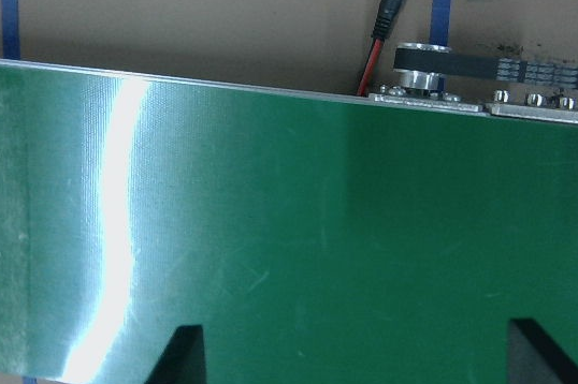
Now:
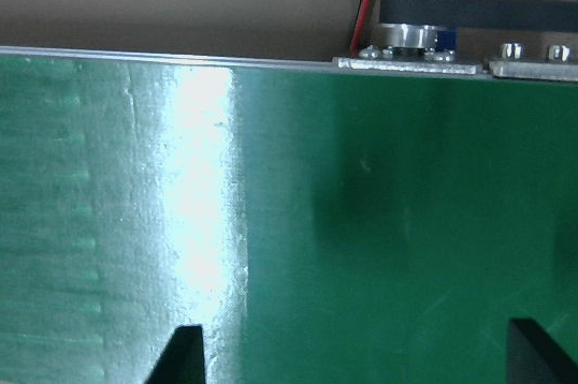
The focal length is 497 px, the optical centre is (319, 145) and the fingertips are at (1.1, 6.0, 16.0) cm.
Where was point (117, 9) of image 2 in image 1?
[152, 39]
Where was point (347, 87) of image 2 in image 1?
[378, 116]
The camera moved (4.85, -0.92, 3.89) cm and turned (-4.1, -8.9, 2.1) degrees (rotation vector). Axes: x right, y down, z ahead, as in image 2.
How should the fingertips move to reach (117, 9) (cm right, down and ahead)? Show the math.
Match in image 1: (152, 39)
Lens distortion: small
Without the rotation = (152, 39) rotated by (4.1, 8.9, -2.1) degrees = (228, 11)
Parallax in x = 228 − 117 = 111 px
Pixels from centre = 228 − 319 = -91 px
Depth = (focal length × move right − pixels from centre × move ahead) / parallax = (497 × 4.85 − (-91) × 3.89) / 111 = (2410.45 − (-353.99)) / 111 = 2764.44 / 111 = 24.9 cm
Right of the camera = (x − centre x) × depth / focal length = (117 − 319) × 24.9 / 497 = -10.1 cm
Down from the camera = (y − centre y) × depth / focal length = (9 − 145) × 24.9 / 497 = -6.8 cm
Offset = (right, down, depth) − fingertips = (-10.1, -6.8, 24.9) − (1.1, 6.0, 16.0) = (-11.2, -12.8, 8.9) cm
Between the fingers? no
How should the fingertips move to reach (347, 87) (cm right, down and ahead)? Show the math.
Match in image 1: (378, 116)
Lens distortion: small
Without the rotation = (378, 116) rotated by (4.1, 8.9, -2.1) degrees = (457, 75)
Parallax in x = 457 − 347 = 110 px
Pixels from centre = 457 − 319 = 138 px
Depth = (focal length × move right − pixels from centre × move ahead) / parallax = (497 × 4.85 − 138 × 3.89) / 110 = (2410.45 − 536.82) / 110 = 1873.63 / 110 = 17.0 cm
Right of the camera = (x − centre x) × depth / focal length = (347 − 319) × 17.0 / 497 = 1.0 cm
Down from the camera = (y − centre y) × depth / focal length = (87 − 145) × 17.0 / 497 = -2.0 cm
Offset = (right, down, depth) − fingertips = (1.0, -2.0, 17.0) − (1.1, 6.0, 16.0) = (-0.1, -8.0, 1.0) cm
Between the fingers? no
